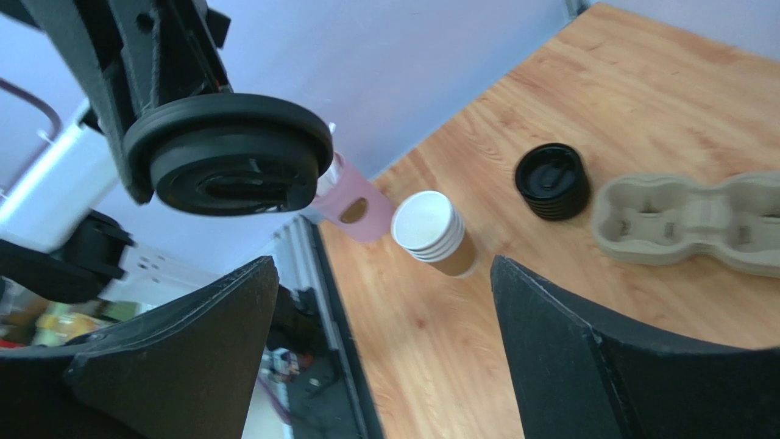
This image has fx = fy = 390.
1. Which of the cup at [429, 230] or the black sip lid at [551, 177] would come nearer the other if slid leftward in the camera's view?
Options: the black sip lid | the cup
the black sip lid
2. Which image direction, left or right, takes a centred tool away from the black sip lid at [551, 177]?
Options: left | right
left
